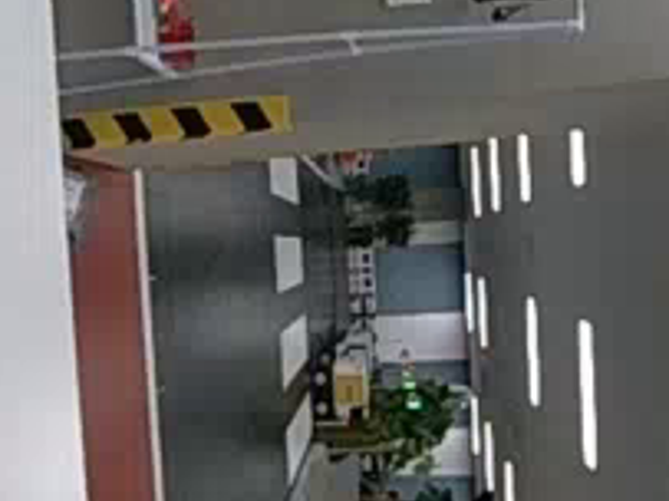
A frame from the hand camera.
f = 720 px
Verify: the point at (568, 367) has smaller depth from the camera than the point at (360, 265).
Yep.
Of the point at (667, 430) and the point at (505, 11), which is a longer way from the camera?
point at (667, 430)
Depth to the point at (84, 146), please. Report lengths in m. Number only.
2.22
